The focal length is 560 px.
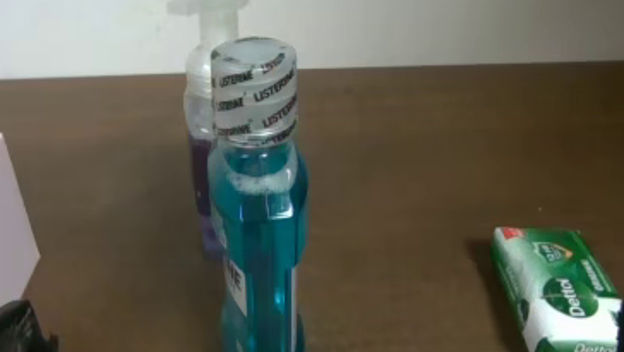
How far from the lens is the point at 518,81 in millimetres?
613

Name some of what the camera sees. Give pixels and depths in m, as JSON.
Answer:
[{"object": "green soap packet", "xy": [556, 296], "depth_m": 0.299}, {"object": "teal mouthwash bottle", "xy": [252, 268], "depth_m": 0.220}]

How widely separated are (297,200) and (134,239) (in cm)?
20.8

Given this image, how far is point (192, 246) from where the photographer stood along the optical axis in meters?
0.38

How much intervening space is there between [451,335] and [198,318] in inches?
5.62

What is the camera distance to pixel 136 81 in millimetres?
599

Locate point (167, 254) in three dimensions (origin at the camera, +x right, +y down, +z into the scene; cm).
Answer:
(-9.5, 5.1, 36.9)

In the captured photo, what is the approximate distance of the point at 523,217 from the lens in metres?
0.41

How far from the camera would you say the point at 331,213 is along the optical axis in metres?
0.41

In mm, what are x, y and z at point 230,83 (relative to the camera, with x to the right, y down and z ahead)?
(-28, -32, 190)

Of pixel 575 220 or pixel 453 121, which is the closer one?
pixel 575 220

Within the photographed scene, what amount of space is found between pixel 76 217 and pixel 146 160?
8.5cm

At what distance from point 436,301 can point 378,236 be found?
2.59 inches

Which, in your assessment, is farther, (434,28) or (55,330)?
(434,28)

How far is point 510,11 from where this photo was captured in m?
0.63

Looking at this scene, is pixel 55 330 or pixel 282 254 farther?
pixel 55 330

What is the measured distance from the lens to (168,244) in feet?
1.24

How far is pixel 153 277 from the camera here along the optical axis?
1.154 feet
